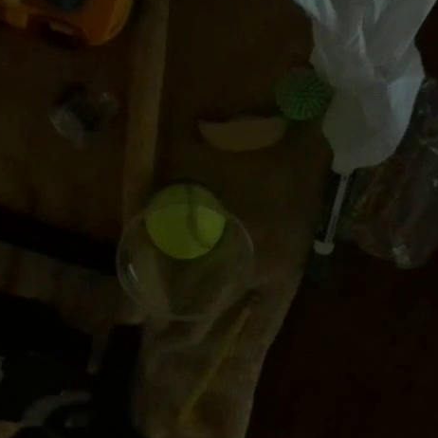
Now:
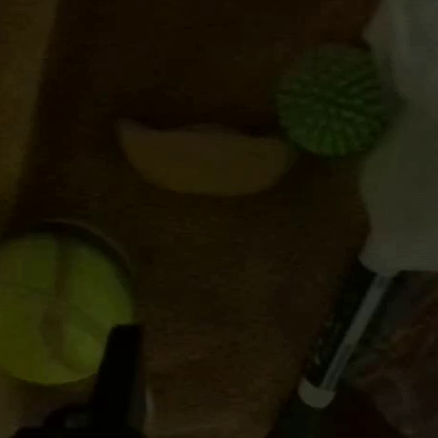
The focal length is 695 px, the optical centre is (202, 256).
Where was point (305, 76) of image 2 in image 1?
[287, 85]
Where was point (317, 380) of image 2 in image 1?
[322, 239]
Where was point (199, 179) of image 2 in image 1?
[244, 143]
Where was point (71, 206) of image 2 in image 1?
[178, 170]
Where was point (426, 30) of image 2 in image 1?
[336, 58]
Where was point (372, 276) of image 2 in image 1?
[339, 176]
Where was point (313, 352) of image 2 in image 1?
[317, 224]
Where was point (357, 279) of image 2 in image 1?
[332, 180]
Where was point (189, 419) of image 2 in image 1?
[257, 277]
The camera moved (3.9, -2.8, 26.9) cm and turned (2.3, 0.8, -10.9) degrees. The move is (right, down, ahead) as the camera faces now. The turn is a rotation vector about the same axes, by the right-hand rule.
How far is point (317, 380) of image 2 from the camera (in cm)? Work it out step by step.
In image 1: (322, 239)
Lens distortion: small
Corrected for the turn = (322, 239) rotated by (-2.3, -0.8, 10.9) degrees = (311, 289)
Shift in y = 289 - 380 = -91 px
Pixels from centre = 289 - 256 = 33 px
Depth = (focal length × move down - pixels from centre × move ahead) / shift = (695 × (-2.8) - 33 × 26.9) / (-91) = (-1946 - 887.7) / (-91) = -2833.7 / (-91) = 31.1 cm
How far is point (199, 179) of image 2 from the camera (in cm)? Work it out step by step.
In image 1: (244, 143)
Lens distortion: small
Corrected for the turn = (244, 143) rotated by (-2.3, -0.8, 10.9) degrees = (252, 180)
Shift in x = 252 - 199 = 53 px
Pixels from centre = 252 - 202 = 50 px
Depth = (focal length × move right - pixels from centre × move ahead) / shift = (695 × 3.9 - 50 × 26.9) / 53 = (2710.5 - 1345) / 53 = 1365.5 / 53 = 25.8 cm
